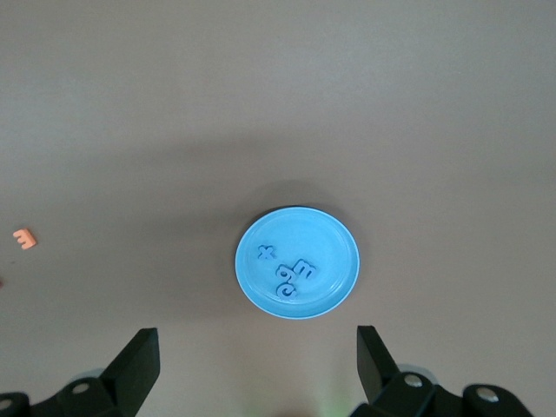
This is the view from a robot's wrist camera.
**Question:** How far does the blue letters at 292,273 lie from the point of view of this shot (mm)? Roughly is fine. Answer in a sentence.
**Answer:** It's 560mm away.

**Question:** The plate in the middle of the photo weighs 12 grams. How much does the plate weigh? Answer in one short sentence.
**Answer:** The plate weighs 12 grams.

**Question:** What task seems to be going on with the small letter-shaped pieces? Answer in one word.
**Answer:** Sorting

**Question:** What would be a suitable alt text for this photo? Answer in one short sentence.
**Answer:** Small letter-shaped pieces rest on a round blue plate between two black gripper fingers.

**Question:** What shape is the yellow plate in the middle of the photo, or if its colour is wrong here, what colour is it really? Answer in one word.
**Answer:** Blue

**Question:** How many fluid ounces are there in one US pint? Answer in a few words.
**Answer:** 16 US fluid ounces

